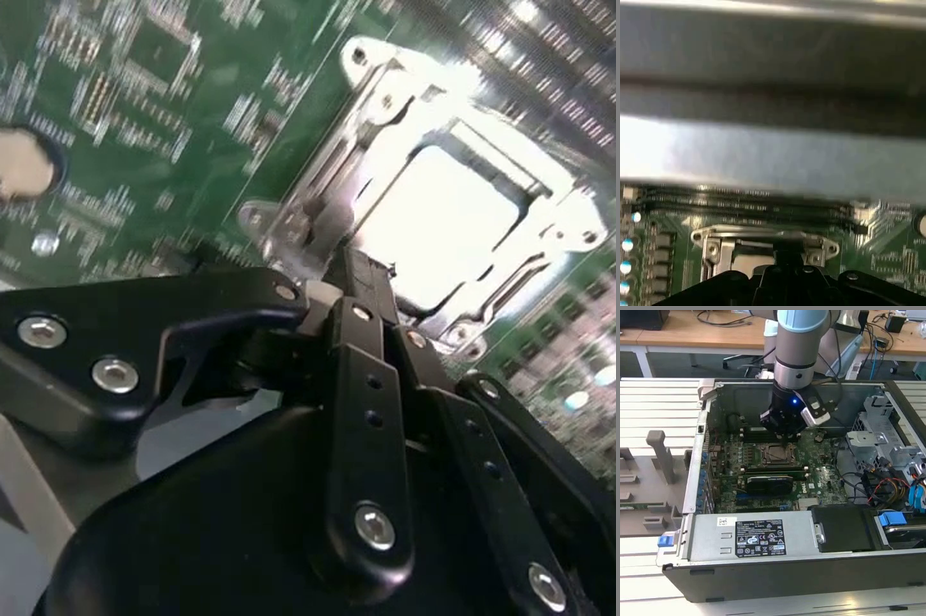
From this vantage point, how far off is pixel (615, 311)?
Options: 18 centimetres | 83 centimetres | 38 centimetres | 8 centimetres
18 centimetres
Camera distance of the cpu at (444, 219)?
Options: 16 centimetres | 11 centimetres | 22 centimetres | 32 centimetres
16 centimetres
Say the depth of pixel (189, 189).
Options: 30 centimetres | 16 centimetres | 107 centimetres | 57 centimetres
16 centimetres
Which lies at a shorter distance from the camera: pixel (602, 308) or pixel (191, 149)?
Options: pixel (191, 149) | pixel (602, 308)
pixel (191, 149)
